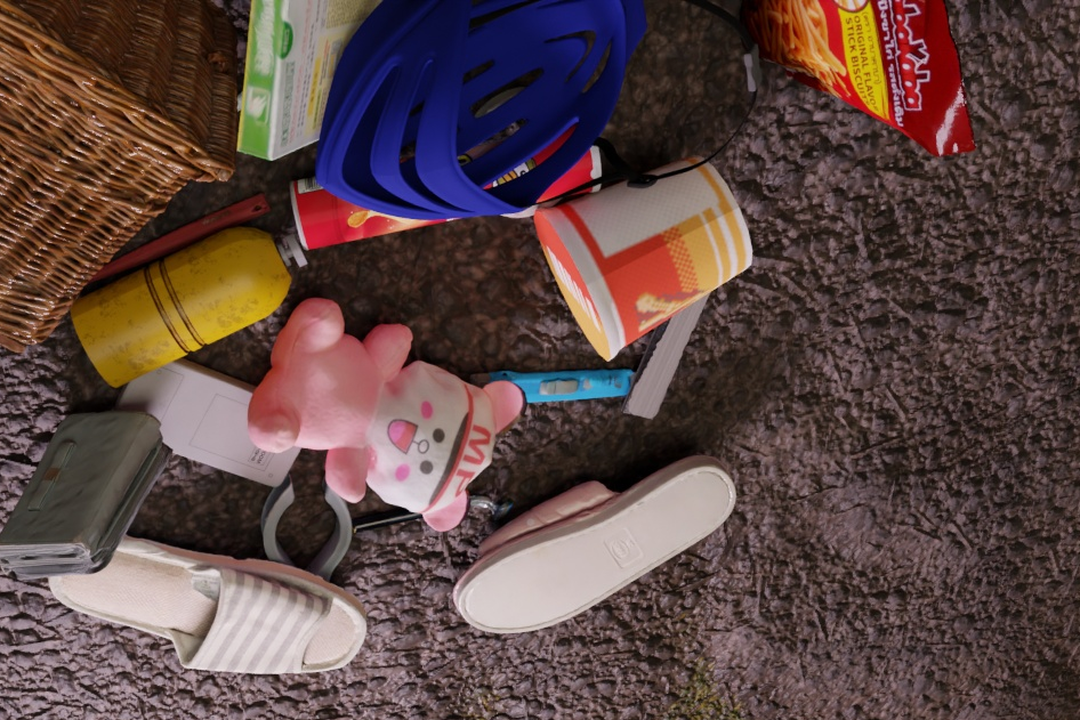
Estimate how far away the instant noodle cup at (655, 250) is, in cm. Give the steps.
Edge pixels: (560, 291), (736, 203)
True size across the view ≈ 14.7 cm
Apparent size = √((736 − 560)² + (291 − 203)²) = 197 px
Focal length ≈ 1050 px
Distance = focal length × true size / apparent size = 1050 × 14.7 / 197 = 78.4 cm
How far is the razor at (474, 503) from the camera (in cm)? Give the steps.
Edge pixels: (353, 519), (513, 507)
True size across the view ≈ 14.2 cm
Apparent size = √((513 − 353)² + (519 − 507)²) = 160 px
Distance = focal length × true size / apparent size = 1050 × 14.2 / 160 = 93.2 cm
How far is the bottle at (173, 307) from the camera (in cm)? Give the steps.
Edge pixels: (82, 348), (299, 246)
True size across the view ≈ 17.3 cm
Apparent size = √((299 − 82)² + (348 − 246)²) = 240 px
Distance = focal length × true size / apparent size = 1050 × 17.3 / 240 = 75.7 cm
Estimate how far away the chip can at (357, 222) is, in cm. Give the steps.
Edge pixels: (292, 217), (600, 158)
True size across the view ≈ 22.4 cm
Apparent size = √((600 − 292)² + (217 − 158)²) = 314 px
Distance = focal length × true size / apparent size = 1050 × 22.4 / 314 = 74.9 cm
